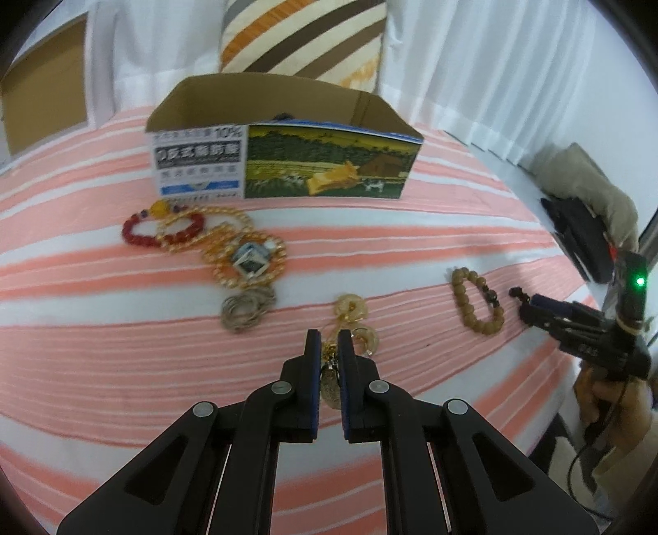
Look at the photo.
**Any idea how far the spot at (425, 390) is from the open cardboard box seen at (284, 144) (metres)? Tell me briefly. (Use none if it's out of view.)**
Estimated: 0.219 meters.

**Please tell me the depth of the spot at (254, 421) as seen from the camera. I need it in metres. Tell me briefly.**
Maybe 0.058 meters.

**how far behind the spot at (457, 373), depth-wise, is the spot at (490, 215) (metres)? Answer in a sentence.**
My estimate is 0.195 meters.

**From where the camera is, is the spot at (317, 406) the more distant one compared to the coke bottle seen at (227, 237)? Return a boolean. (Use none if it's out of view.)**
none

